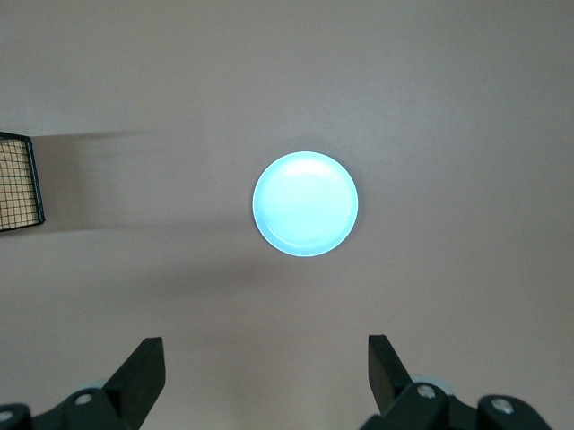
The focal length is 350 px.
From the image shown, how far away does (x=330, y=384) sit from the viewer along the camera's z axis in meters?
0.662

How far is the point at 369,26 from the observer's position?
0.582m

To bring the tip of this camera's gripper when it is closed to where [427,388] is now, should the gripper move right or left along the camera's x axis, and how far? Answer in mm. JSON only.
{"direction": "right", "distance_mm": 52}

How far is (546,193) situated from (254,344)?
597 millimetres

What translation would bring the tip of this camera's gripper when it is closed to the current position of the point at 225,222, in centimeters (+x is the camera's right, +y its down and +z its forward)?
(-10.4, -4.9, 46.4)

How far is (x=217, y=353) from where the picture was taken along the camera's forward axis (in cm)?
65.8

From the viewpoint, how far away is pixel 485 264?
0.629 m

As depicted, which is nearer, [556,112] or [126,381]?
[126,381]

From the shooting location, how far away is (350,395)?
66.4cm

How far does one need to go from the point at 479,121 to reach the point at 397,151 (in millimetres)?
150

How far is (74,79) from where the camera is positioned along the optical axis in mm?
601

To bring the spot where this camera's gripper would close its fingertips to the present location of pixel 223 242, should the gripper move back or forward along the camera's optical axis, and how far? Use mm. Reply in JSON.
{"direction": "forward", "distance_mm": 468}

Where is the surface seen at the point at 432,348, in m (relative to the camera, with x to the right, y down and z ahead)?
(0.270, 0.250, 0.650)

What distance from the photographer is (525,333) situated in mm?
643

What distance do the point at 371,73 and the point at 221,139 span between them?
0.283 m

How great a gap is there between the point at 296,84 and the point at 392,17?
19.5 centimetres

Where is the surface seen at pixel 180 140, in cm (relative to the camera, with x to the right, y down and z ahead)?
(-19.1, -13.5, 61.0)

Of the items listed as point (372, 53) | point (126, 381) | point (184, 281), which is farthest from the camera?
point (184, 281)

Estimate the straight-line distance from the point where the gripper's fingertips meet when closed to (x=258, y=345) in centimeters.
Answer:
52.6

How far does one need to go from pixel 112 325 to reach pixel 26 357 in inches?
7.26

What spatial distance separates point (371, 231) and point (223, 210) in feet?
0.881

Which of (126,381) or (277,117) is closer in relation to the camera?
(126,381)

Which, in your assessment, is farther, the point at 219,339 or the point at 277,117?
the point at 219,339

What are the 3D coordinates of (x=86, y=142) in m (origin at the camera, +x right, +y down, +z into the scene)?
(-0.361, -0.131, 0.613)

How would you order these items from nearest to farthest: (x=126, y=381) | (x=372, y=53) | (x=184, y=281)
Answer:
(x=126, y=381) < (x=372, y=53) < (x=184, y=281)

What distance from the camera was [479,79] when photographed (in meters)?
0.589

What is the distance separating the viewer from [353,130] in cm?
60.4
